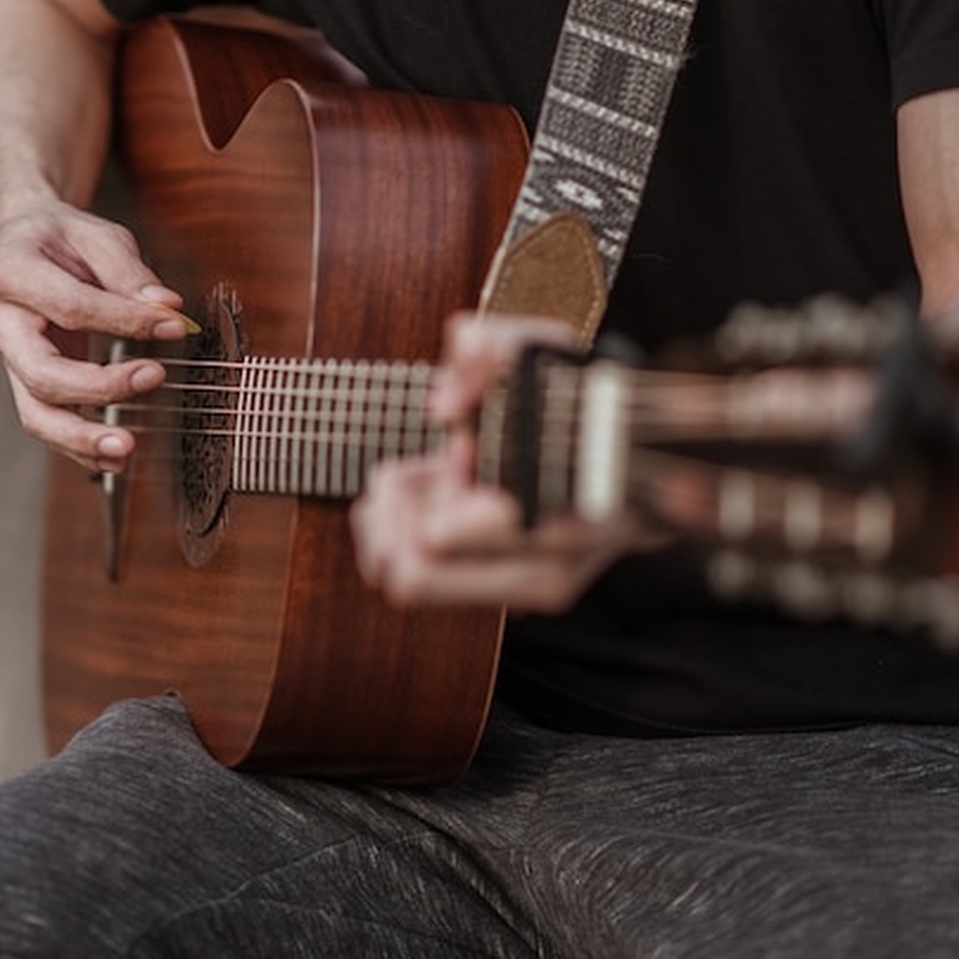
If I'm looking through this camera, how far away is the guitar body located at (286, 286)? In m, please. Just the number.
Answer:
1.678
